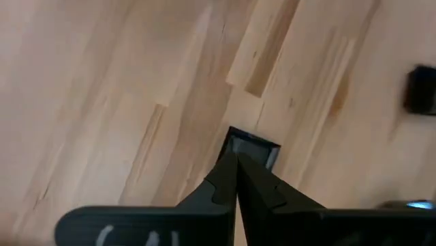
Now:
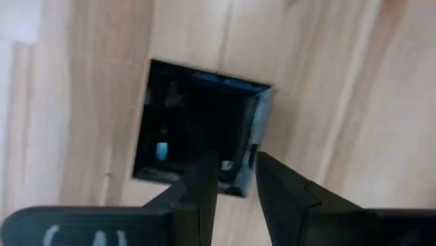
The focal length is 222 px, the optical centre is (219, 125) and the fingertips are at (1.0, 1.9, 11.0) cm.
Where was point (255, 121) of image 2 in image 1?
[268, 162]
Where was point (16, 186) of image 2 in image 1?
[133, 182]
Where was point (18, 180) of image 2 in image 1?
[136, 179]
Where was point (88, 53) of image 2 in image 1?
[192, 116]
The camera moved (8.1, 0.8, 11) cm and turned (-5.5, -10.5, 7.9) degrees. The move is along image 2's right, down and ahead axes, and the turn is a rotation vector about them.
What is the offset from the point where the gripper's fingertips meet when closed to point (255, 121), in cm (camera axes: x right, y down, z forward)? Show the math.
Same point in image 1: (268, 162)
Lens distortion: small
Without the rotation = (268, 162) rotated by (5.5, 10.5, -7.9) degrees = (316, 132)
Disparity in x = 316 - 255 = 61 px
Pixels from centre = 316 - 219 = 97 px
Depth = (focal length * move right - pixels from centre * move ahead) / disparity = (222 * 8.1 - 97 * 11) / 61 = (1798.2 - 1067) / 61 = 731.2 / 61 = 12.0 cm
Right of the camera = (x - centre x) * depth / focal length = (255 - 219) * 12.0 / 222 = 1.9 cm
Down from the camera = (y - centre y) * depth / focal length = (121 - 125) * 12.0 / 222 = -0.2 cm
From the fingertips = (right, down, depth) - fingertips = (1.9, -0.2, 12.0) - (1.0, 1.9, 11.0) = (0.9, -2.1, 1.0) cm
Would the fingertips close on that exact spot? no
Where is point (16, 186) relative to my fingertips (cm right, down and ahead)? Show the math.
Same point in image 1: (133, 182)
Lens distortion: small
Without the rotation = (133, 182) rotated by (5.5, 10.5, -7.9) degrees = (185, 165)
Disparity in x = 185 - 16 = 169 px
Pixels from centre = 185 - 219 = -34 px
Depth = (focal length * move right - pixels from centre * move ahead) / disparity = (222 * 8.1 - (-34) * 11) / 169 = (1798.2 - (-374)) / 169 = 2172.2 / 169 = 12.9 cm
Right of the camera: about -12.0 cm
Down from the camera: about 3.6 cm
From the fingertips = (right, down, depth) - fingertips = (-12.0, 3.6, 12.9) - (1.0, 1.9, 11.0) = (-13.0, 1.7, 1.9) cm
Would the fingertips close on that exact spot? no
